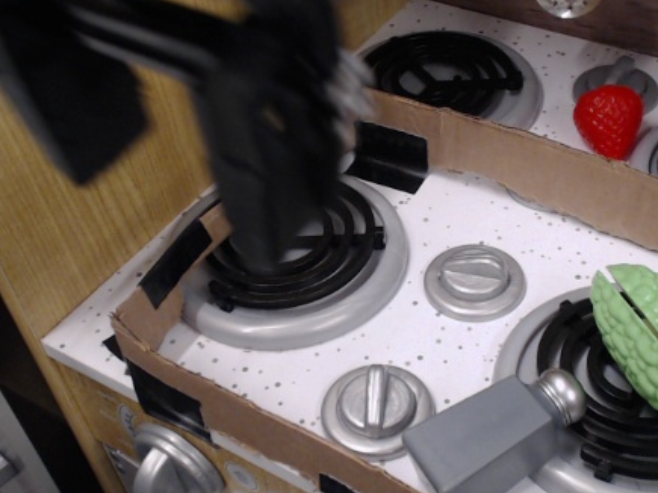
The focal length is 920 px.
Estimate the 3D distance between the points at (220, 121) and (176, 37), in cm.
2.0
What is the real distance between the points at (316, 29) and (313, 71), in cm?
0.8
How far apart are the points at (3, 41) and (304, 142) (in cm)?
6.7
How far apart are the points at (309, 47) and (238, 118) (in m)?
0.016
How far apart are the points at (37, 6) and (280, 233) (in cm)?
6.7
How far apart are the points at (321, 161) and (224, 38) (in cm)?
3.5
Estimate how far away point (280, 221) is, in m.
0.172
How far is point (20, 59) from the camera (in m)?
0.186
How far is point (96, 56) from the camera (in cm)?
20.2
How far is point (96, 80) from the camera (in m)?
0.204
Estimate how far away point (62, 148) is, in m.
0.204
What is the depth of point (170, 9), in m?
0.167
